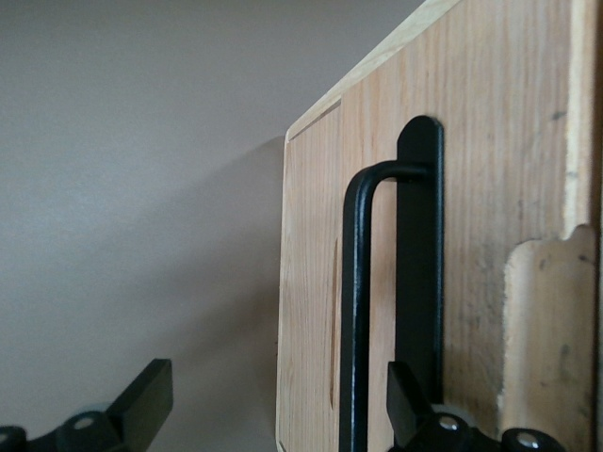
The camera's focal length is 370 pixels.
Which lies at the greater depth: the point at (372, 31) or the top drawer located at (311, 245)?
Farther: the point at (372, 31)
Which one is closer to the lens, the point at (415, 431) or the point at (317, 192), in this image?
I'd say the point at (415, 431).
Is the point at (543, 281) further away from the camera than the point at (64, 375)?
no
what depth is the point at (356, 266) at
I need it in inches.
Looks like 5.7in.
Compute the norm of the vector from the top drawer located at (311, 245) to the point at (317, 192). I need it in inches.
Roughly 1.7in in a straight line.
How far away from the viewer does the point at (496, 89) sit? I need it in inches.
5.0in, roughly.
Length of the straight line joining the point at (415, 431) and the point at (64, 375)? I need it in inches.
~13.4in
